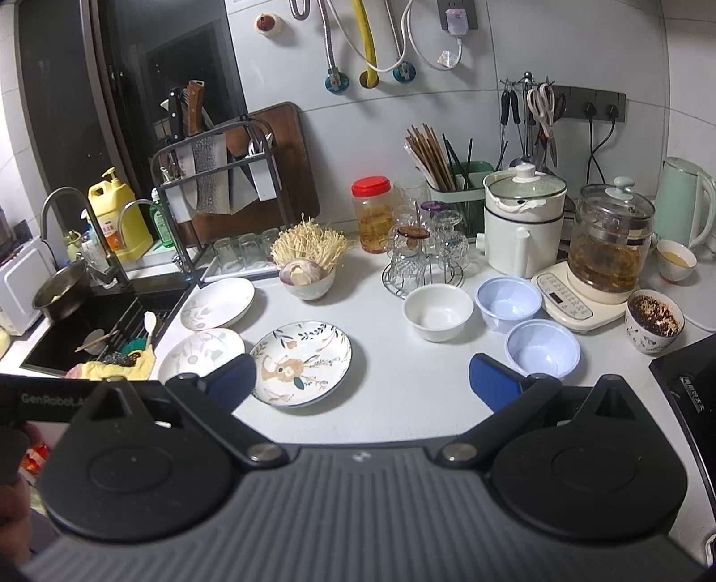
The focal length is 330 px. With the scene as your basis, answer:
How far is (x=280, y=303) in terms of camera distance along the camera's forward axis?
69.4 cm

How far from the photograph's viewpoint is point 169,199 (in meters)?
0.67

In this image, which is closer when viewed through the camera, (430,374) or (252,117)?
(430,374)

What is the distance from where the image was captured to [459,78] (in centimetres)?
65.8

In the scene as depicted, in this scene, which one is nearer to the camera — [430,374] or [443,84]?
[430,374]

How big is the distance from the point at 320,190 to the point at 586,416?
32.52 inches

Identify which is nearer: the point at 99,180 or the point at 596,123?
the point at 596,123

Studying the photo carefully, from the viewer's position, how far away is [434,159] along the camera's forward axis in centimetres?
69.2

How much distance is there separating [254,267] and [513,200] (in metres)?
0.63

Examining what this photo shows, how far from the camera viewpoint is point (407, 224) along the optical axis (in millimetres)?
611

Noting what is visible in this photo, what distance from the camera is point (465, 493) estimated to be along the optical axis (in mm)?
44

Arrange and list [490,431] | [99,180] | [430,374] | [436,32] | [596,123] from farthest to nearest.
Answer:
[99,180], [596,123], [436,32], [430,374], [490,431]

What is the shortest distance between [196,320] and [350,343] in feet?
1.27

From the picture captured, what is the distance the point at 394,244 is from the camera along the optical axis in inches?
25.60

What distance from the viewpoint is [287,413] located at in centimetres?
45.7

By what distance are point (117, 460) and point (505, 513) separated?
0.07m

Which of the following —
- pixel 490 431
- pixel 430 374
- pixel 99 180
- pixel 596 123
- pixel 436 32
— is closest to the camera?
pixel 490 431

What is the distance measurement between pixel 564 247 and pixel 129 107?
139.5 centimetres

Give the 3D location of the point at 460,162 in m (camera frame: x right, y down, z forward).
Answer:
(0.246, -0.283, 0.771)

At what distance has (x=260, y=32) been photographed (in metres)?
0.59

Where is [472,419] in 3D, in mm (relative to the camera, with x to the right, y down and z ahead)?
(150, 197, 401)

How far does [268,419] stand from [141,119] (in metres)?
1.05

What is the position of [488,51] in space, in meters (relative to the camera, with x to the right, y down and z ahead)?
(0.301, -0.532, 0.612)
